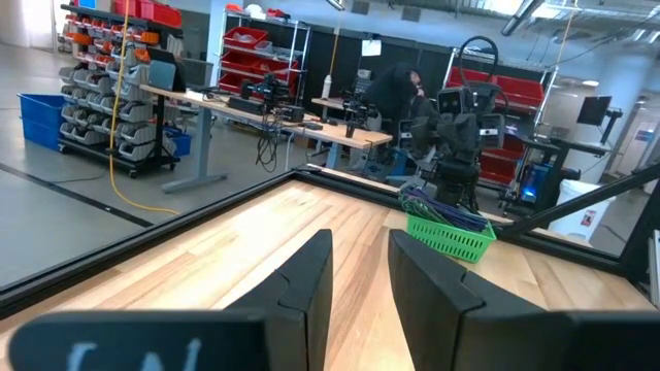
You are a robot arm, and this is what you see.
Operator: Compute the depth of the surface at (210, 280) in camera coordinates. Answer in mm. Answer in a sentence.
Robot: Relative to the camera, the surface at (210, 280) sits at a depth of 391 mm.
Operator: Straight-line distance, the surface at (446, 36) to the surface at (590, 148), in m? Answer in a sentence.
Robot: The real-world distance between the surface at (446, 36) and the surface at (590, 148) is approximately 2.471 m.
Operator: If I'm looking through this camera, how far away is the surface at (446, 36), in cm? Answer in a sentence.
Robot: The camera sees the surface at (446, 36) at a depth of 470.3 cm.
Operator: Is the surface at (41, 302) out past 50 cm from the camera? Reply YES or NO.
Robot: NO
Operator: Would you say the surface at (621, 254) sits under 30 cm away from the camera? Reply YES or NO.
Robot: NO
